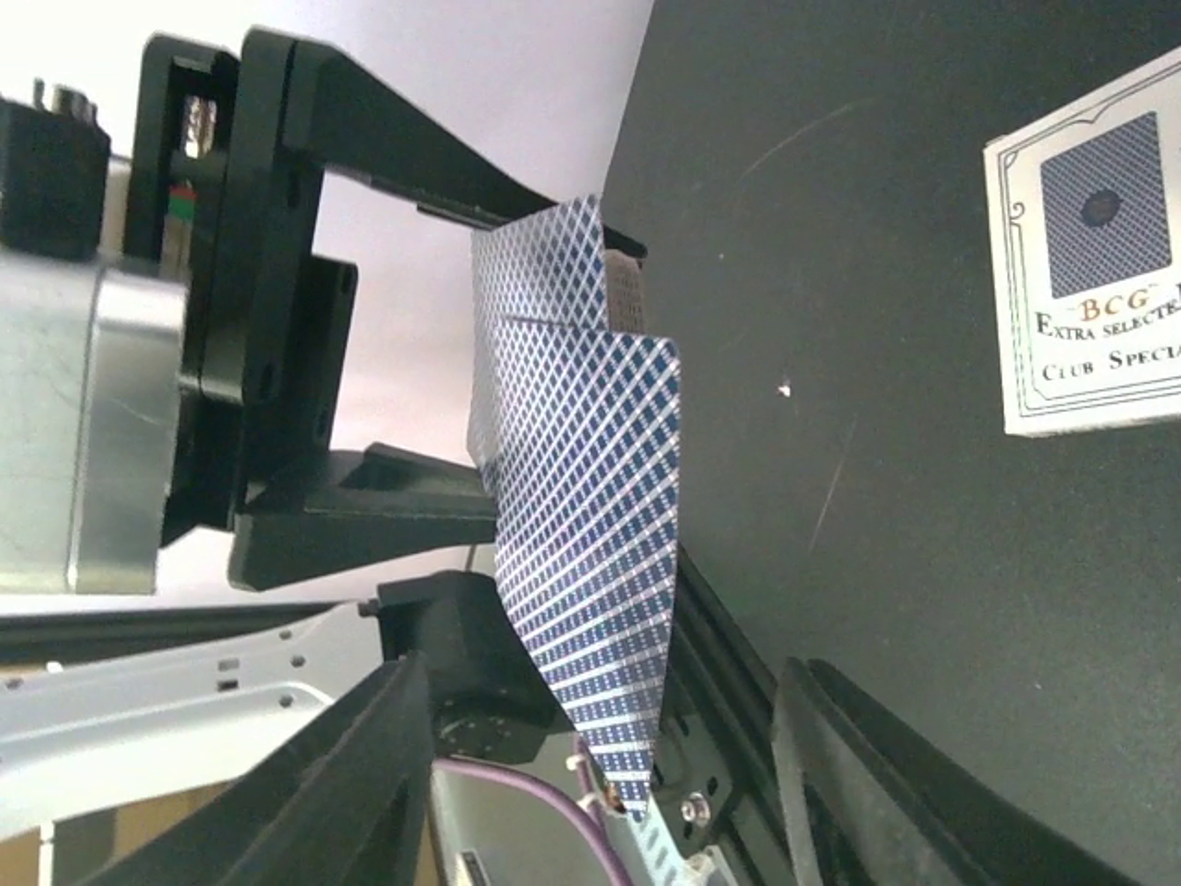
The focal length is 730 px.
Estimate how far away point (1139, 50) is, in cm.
19.7
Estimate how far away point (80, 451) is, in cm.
8.4
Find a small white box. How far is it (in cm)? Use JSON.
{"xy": [1084, 185], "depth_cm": 19.0}
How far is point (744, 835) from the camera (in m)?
0.333
